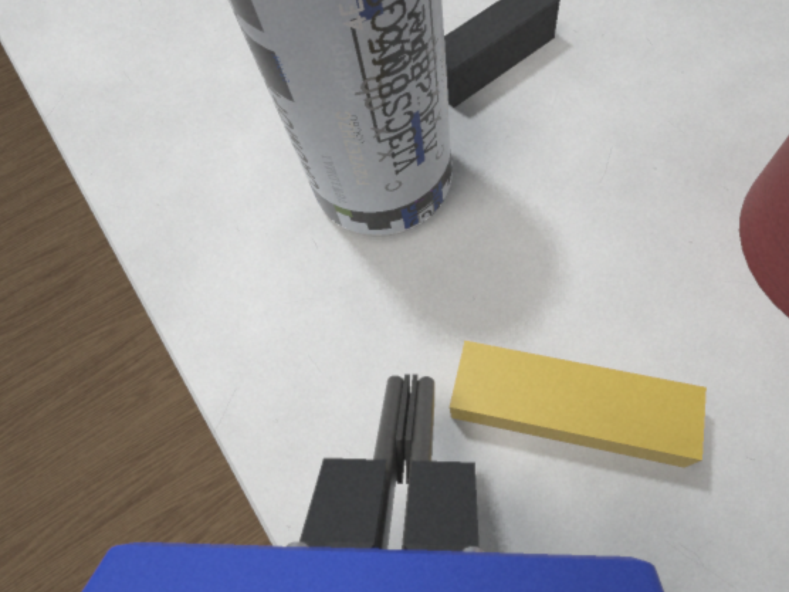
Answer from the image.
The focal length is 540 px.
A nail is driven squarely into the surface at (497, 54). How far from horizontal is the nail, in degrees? 0°
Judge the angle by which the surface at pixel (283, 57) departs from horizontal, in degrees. 90°
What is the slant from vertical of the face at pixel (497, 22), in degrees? 90°
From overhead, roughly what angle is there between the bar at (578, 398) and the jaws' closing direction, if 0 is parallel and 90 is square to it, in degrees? 11°
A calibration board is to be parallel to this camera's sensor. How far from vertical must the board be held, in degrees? 63°
